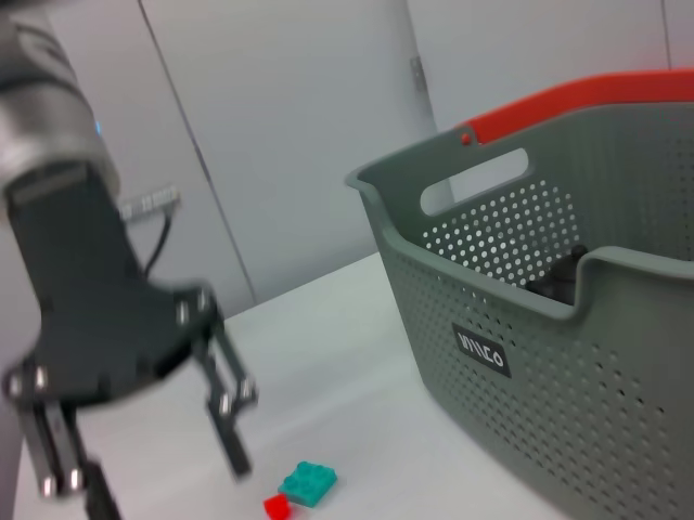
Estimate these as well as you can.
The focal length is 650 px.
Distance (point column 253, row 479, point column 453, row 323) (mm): 220
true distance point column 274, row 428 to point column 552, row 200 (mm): 319
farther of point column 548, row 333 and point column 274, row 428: point column 274, row 428
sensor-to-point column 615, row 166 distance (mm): 575
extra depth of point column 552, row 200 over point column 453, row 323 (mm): 183
